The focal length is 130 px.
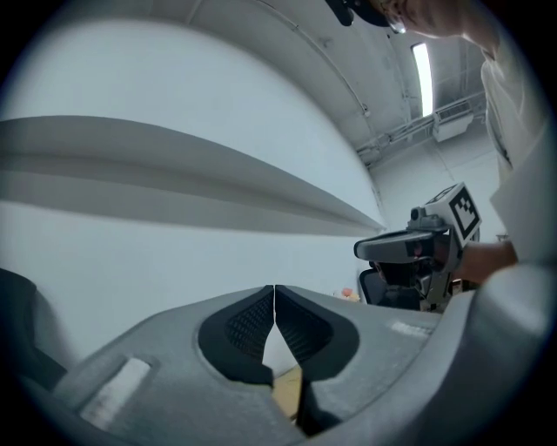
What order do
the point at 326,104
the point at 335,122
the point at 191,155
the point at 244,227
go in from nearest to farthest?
the point at 191,155 < the point at 244,227 < the point at 326,104 < the point at 335,122

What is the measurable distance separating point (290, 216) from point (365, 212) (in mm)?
841

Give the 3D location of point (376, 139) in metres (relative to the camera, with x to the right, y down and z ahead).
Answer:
(1.987, -1.634, 2.016)

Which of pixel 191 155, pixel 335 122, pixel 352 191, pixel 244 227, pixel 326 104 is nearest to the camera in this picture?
pixel 191 155

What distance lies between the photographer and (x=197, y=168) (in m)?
0.330

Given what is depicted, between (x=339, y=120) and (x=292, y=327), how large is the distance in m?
2.594

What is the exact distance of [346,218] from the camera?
3.540 feet

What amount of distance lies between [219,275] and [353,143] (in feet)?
9.829

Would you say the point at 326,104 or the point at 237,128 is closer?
the point at 237,128

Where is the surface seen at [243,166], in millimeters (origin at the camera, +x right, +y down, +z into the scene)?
(-98, -157, 357)

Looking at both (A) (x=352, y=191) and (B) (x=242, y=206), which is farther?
(A) (x=352, y=191)

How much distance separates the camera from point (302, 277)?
0.556 m

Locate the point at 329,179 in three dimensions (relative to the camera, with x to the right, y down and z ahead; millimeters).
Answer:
(267, -212, 631)

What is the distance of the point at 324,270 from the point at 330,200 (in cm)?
38.3

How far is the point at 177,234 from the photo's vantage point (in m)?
0.307

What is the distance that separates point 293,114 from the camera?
0.635m

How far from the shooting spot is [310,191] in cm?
54.5

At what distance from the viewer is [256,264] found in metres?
0.435

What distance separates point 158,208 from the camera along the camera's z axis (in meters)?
0.287

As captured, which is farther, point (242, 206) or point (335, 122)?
point (335, 122)

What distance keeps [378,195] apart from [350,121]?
5.898 feet

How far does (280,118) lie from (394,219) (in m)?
3.212

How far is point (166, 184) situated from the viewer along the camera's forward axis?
312mm
